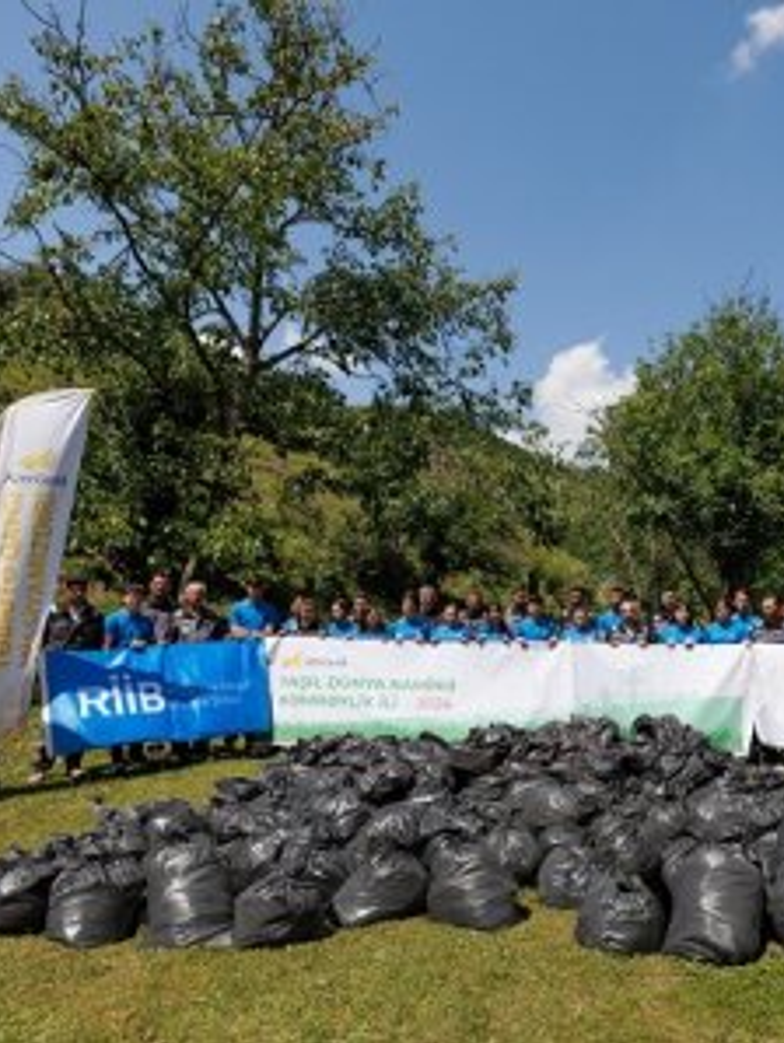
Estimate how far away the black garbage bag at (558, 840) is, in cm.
668.4
